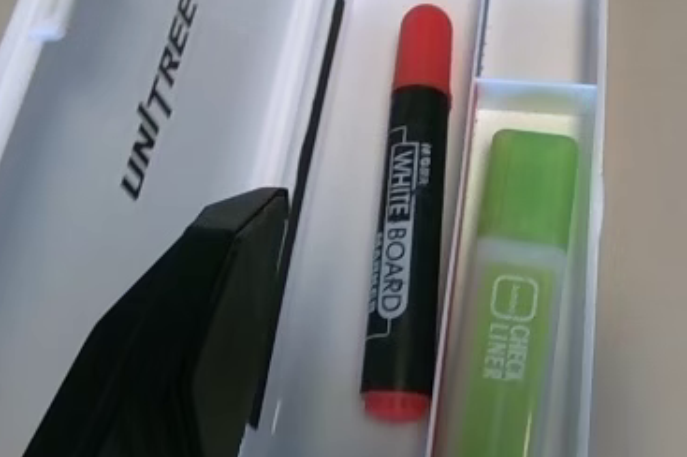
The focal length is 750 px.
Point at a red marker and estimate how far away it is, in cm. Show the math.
Pixel: (403, 300)
Endpoints: (381, 210), (441, 216)
Span in the image = √((441 - 381)² + (216 - 210)²) = 60 px
True span ≈ 1.6 cm
Depth = focal length · true span / span in the image = 750 · 1.6 / 60 = 20.0 cm
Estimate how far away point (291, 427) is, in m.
0.193
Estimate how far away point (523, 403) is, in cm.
18.3
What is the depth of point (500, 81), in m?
0.219
